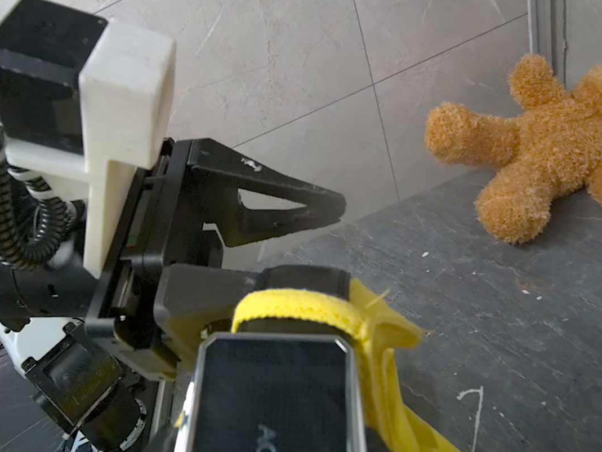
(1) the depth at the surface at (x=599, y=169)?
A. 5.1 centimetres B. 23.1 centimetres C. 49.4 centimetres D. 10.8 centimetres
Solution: C
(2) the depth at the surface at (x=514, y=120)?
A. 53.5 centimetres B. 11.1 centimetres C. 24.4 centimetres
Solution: A
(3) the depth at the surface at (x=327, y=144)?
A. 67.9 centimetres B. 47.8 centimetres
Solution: A
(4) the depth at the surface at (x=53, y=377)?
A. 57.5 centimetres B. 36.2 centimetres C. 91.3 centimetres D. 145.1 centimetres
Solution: B
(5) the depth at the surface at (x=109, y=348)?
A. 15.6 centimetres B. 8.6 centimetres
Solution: A
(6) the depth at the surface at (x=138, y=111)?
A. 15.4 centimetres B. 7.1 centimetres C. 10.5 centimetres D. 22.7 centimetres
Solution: C
